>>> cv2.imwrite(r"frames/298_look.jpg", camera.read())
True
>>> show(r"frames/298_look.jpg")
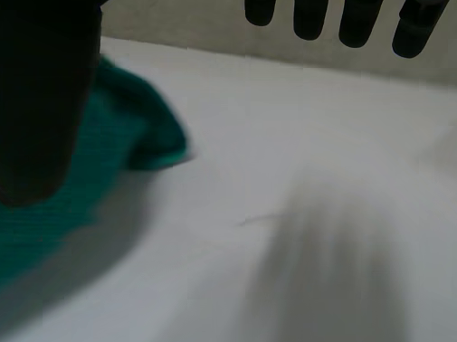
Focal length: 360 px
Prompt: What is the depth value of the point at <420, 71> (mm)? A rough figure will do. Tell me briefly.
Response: The point at <420, 71> is at a depth of 638 mm.

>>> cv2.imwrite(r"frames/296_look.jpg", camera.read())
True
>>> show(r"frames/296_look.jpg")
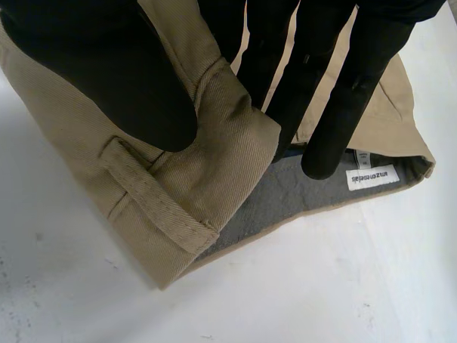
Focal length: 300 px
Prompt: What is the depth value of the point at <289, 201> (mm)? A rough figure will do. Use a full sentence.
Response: From where the picture was taken, the point at <289, 201> is about 209 mm away.

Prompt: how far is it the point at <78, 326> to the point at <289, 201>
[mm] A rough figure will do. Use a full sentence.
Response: The point at <78, 326> and the point at <289, 201> sit about 143 mm from each other.

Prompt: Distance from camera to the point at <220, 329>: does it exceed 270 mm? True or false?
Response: false

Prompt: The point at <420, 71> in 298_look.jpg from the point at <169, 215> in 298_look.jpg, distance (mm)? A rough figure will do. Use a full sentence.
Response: The distance separating the point at <420, 71> in 298_look.jpg and the point at <169, 215> in 298_look.jpg is roughly 575 mm.

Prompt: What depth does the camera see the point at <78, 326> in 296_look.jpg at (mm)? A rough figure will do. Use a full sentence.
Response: The z-distance from the camera to the point at <78, 326> in 296_look.jpg is 127 mm.

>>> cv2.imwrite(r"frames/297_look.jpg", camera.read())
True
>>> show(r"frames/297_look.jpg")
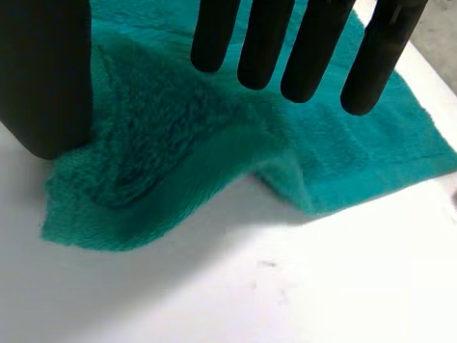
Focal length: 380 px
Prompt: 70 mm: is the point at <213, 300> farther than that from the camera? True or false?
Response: true

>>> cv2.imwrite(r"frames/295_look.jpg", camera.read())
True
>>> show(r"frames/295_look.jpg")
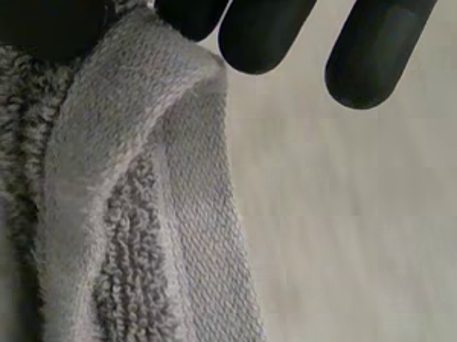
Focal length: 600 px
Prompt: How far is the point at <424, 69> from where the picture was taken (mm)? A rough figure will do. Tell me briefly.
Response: The depth of the point at <424, 69> is 626 mm.

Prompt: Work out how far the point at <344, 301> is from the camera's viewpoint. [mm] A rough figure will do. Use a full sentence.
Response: Measured from the camera, the point at <344, 301> is 615 mm away.

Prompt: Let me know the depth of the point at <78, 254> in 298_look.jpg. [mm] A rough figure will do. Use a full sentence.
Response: By my estimate, the point at <78, 254> in 298_look.jpg is 252 mm from the camera.

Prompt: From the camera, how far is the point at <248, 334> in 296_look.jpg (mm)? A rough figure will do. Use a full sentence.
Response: Relative to the camera, the point at <248, 334> in 296_look.jpg sits at a depth of 168 mm.

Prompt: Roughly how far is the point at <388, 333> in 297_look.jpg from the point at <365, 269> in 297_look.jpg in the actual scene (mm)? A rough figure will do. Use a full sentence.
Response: The point at <388, 333> in 297_look.jpg and the point at <365, 269> in 297_look.jpg sit about 28 mm from each other.

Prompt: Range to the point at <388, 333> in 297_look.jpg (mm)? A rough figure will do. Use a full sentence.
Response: Along the camera's viewing axis, the point at <388, 333> in 297_look.jpg is 168 mm out.

